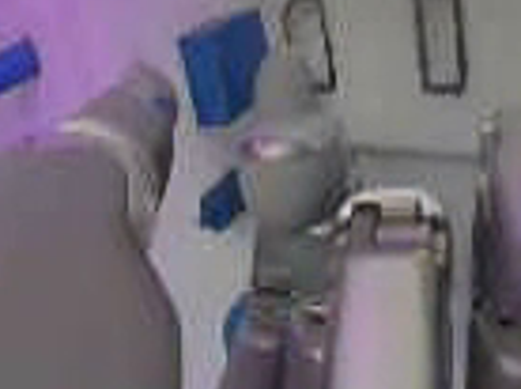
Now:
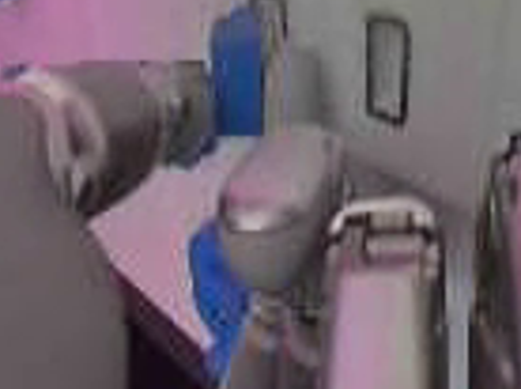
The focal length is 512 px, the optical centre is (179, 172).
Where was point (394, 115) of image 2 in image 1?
[452, 84]
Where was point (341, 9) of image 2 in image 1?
out of view
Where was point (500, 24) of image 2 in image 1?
out of view
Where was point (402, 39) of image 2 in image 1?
out of view
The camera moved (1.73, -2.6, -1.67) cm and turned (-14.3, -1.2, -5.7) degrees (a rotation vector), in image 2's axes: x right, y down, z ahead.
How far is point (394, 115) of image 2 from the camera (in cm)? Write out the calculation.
Match in image 1: (452, 84)
Lens distortion: too large to triangulate
Estimated depth ≈ 12.1 cm
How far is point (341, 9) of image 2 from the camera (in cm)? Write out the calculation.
Match in image 1: out of view, so can't triangulate
Estimated depth ≈ 12.1 cm
